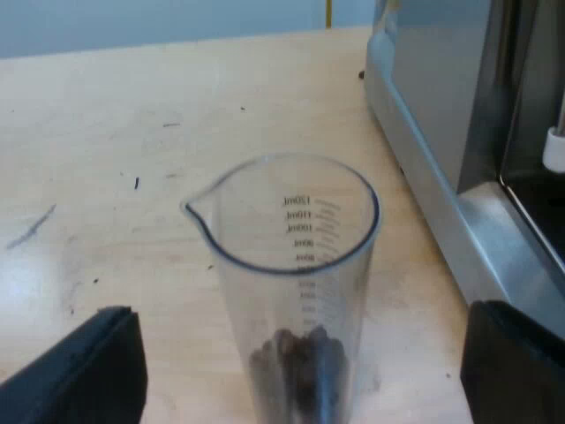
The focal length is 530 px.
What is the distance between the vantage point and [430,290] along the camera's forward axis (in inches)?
10.82

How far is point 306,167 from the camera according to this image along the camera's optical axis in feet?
0.572

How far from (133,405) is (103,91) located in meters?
0.381

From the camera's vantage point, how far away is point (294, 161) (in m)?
0.176

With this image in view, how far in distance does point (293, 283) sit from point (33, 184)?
0.279 metres

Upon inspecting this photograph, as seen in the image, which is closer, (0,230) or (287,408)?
(287,408)

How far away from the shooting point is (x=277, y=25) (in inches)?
35.41

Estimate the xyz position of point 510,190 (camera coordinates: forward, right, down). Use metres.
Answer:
(0.242, 0.099, -0.016)

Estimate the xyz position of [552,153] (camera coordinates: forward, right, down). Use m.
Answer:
(0.210, 0.102, -0.028)

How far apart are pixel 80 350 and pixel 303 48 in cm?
43.3

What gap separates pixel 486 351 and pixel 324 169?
0.269ft

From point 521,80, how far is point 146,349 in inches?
7.99

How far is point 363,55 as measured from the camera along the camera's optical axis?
0.467 meters

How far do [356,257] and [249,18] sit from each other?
82.5 cm

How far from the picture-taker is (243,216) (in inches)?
6.90

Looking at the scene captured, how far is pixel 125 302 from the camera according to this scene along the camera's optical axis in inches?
10.96

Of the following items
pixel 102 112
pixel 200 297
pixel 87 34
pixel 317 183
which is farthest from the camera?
pixel 87 34

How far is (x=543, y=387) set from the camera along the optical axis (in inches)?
3.46

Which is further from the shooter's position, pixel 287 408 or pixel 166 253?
pixel 166 253

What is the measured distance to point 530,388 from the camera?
0.302 feet

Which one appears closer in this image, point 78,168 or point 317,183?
point 317,183

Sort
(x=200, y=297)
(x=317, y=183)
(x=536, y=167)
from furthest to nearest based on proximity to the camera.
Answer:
(x=200, y=297) > (x=536, y=167) > (x=317, y=183)

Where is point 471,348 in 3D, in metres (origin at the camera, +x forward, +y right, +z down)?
(0.115, 0.039, 0.026)
